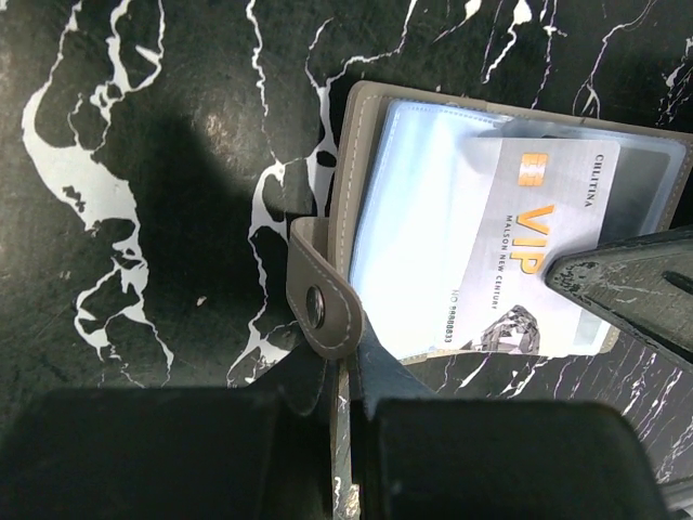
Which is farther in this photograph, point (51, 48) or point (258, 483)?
point (51, 48)

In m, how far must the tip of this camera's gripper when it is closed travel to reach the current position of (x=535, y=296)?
0.076

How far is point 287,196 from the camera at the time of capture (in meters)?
0.127

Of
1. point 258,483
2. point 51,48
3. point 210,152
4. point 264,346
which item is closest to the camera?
point 258,483

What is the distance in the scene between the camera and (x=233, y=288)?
13.1 cm

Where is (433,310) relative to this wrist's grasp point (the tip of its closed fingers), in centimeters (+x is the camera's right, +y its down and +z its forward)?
(3.4, -0.2, 1.1)

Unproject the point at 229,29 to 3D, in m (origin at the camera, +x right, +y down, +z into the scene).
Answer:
(-0.029, -0.058, 0.103)

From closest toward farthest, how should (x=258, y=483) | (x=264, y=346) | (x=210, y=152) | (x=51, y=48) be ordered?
(x=258, y=483), (x=51, y=48), (x=210, y=152), (x=264, y=346)

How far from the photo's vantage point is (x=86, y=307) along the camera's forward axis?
0.113m

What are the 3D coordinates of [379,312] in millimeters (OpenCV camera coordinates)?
(11, 17, 149)

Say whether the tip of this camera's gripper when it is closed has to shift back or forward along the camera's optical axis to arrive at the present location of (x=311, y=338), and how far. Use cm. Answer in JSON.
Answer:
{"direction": "back", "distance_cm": 4.2}

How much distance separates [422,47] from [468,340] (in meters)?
0.108

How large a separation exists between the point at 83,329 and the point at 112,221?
0.032 meters

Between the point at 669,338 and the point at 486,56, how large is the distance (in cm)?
11.5

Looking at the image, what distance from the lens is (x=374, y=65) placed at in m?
0.123

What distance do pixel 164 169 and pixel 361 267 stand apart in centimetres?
6.4

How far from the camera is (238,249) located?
127 mm

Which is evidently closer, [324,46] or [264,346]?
[324,46]

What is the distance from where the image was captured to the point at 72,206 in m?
0.103

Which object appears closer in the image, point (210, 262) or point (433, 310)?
point (210, 262)

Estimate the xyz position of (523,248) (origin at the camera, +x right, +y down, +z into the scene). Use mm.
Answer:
(65, -6, 155)

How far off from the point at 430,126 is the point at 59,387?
0.433 feet

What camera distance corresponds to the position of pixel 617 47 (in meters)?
0.163

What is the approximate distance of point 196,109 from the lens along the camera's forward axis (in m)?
0.107

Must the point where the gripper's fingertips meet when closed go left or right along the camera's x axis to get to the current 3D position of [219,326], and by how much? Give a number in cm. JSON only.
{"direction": "left", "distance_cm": 3.9}

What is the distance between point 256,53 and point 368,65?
3.3 centimetres

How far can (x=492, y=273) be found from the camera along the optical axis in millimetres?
158
